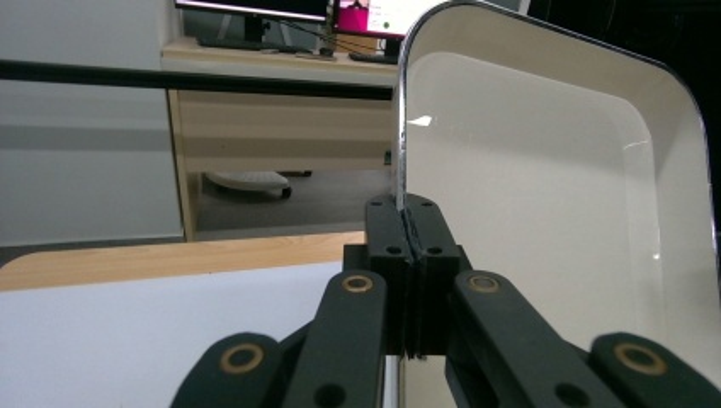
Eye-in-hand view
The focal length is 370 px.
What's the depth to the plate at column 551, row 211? It's about 0.18 metres away.
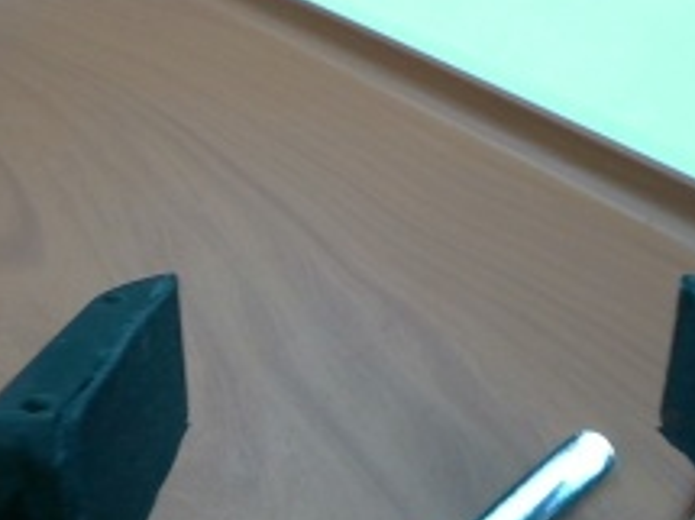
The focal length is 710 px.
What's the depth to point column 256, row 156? It's about 0.21 metres away.
